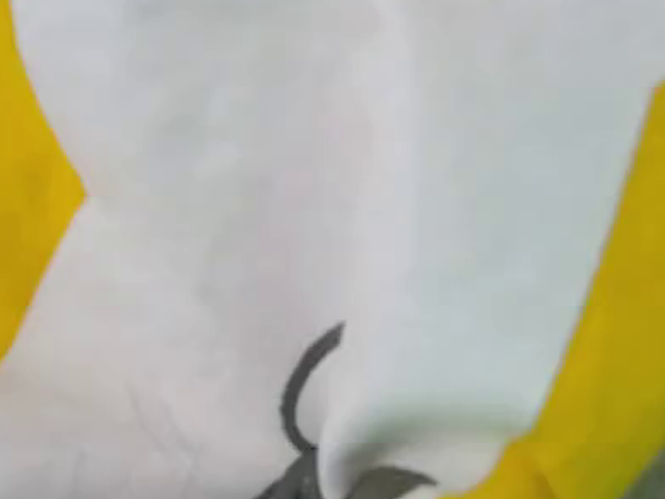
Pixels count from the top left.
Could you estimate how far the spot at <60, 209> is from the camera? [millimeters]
114 mm
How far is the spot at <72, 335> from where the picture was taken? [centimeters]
11.2 cm
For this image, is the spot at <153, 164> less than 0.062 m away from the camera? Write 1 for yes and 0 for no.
0
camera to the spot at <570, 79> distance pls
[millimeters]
84 mm
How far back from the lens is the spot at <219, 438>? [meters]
0.102 m
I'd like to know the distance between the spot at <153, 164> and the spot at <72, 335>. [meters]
0.026 m
